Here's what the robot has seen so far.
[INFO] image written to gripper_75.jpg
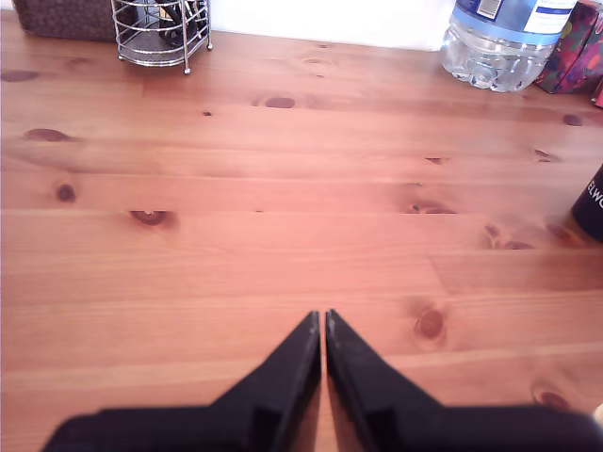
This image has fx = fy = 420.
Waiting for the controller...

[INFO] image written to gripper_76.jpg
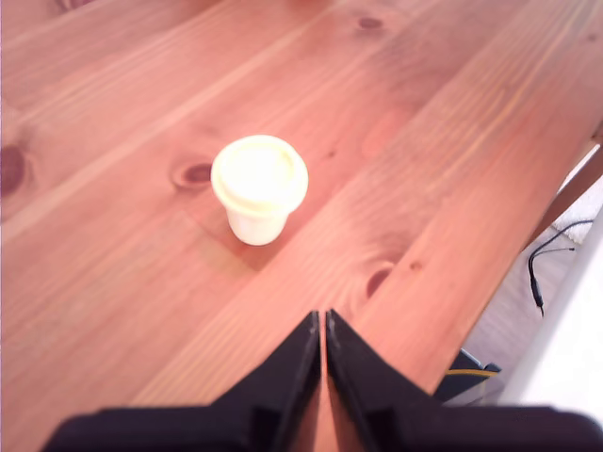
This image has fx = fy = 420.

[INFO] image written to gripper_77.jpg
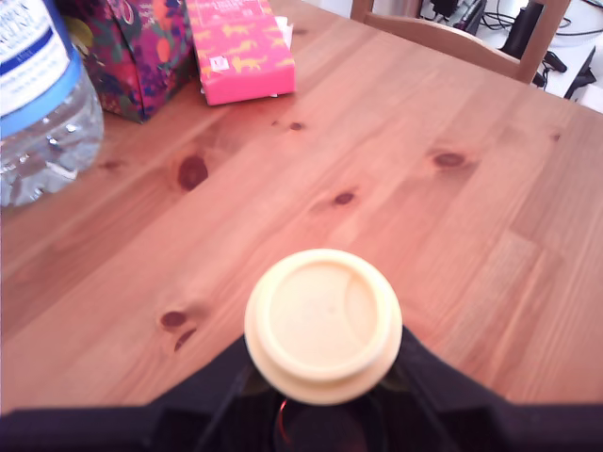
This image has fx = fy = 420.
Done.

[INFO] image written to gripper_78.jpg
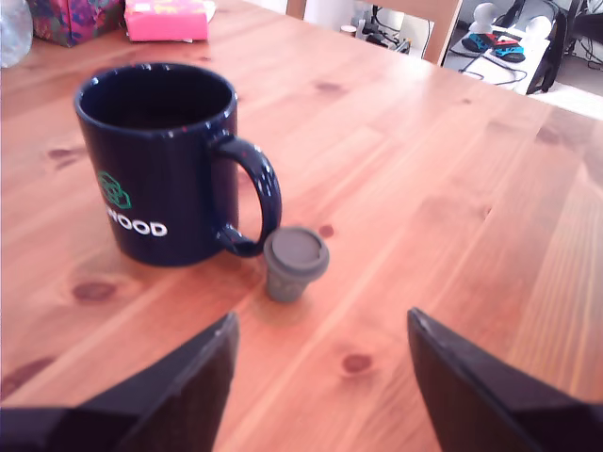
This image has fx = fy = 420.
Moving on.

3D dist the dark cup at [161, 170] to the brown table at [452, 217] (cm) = 22
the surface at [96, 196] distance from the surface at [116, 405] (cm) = 26
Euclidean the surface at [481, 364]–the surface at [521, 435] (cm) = 2
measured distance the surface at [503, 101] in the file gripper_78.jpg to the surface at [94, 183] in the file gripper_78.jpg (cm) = 43
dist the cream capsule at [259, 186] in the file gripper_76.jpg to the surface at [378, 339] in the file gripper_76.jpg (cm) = 8
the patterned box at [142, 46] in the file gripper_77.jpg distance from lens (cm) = 37
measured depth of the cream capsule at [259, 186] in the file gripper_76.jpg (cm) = 16
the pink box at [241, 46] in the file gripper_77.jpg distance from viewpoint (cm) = 43
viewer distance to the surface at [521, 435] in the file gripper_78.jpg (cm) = 7
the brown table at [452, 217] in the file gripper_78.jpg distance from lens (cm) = 32
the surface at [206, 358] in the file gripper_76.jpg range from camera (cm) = 17
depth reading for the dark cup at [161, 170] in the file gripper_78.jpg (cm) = 21
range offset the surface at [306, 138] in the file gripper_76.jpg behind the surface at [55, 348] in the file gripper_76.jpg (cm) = 7
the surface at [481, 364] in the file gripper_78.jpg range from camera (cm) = 9
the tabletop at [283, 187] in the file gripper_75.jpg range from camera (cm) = 39
